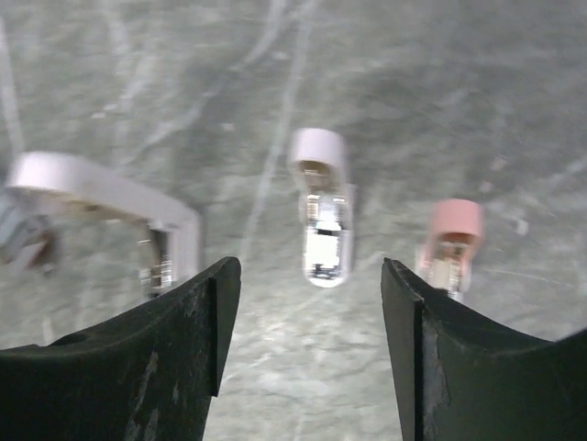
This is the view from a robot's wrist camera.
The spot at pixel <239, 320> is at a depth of 27.8 cm.
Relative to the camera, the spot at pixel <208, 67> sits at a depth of 25.4 cm.
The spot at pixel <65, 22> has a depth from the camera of 27.4 cm.
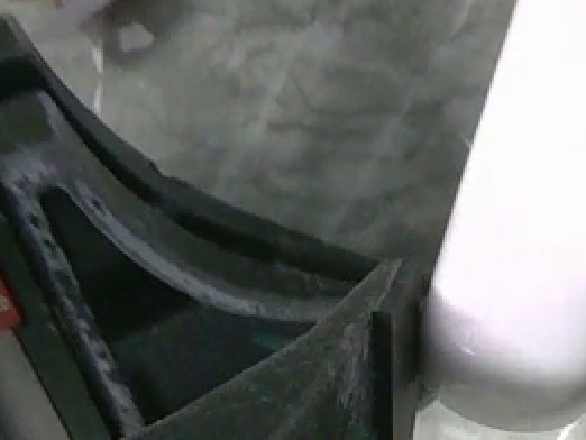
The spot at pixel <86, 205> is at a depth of 14.6 cm.
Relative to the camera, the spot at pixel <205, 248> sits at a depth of 17.7 cm.
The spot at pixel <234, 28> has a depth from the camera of 24.1 cm.
